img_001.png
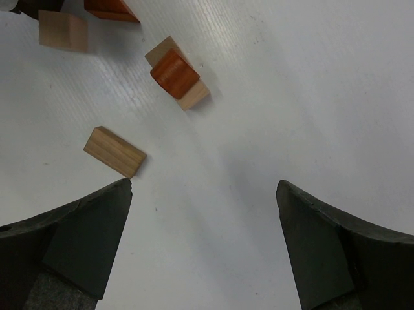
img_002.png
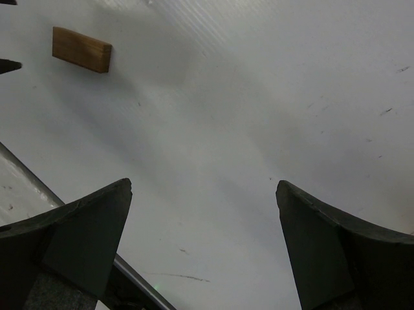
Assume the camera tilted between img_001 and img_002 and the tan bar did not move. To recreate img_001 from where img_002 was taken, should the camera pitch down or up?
Up.
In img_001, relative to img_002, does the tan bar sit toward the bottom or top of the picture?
Bottom.
